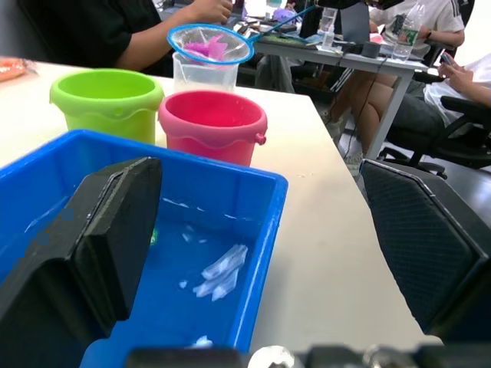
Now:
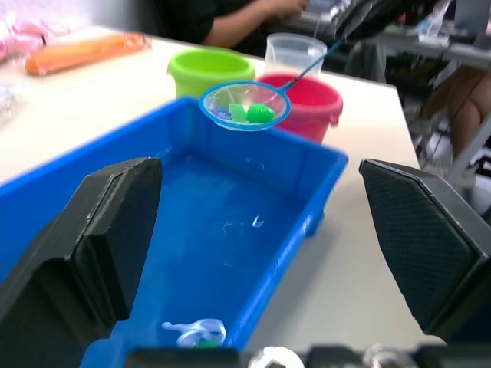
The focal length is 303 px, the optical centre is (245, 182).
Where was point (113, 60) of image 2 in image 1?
out of view
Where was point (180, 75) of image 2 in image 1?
[68, 103]
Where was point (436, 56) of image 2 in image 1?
[334, 64]
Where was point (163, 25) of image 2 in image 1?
[51, 49]
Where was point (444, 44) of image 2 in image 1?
[339, 52]
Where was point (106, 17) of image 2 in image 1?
out of view
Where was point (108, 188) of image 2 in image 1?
on the gripper
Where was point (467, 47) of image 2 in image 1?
[358, 55]
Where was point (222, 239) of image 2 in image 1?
[150, 310]
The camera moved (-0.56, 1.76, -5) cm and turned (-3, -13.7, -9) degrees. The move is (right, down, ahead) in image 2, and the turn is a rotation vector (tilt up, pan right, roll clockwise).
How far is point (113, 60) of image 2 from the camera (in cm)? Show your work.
Same point in image 1: out of view, so can't triangulate
Estimated depth ≈ 63.2 cm
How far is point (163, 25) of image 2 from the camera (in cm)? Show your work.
Same point in image 1: (51, 49)
Lens distortion: small
With the camera's turn undone = (51, 49) rotated by (3, 13.7, 9) degrees = (159, 23)
Disparity in x = 159 - 163 = -4 px, too small to triangulate
Estimated depth ≈ 88.5 cm
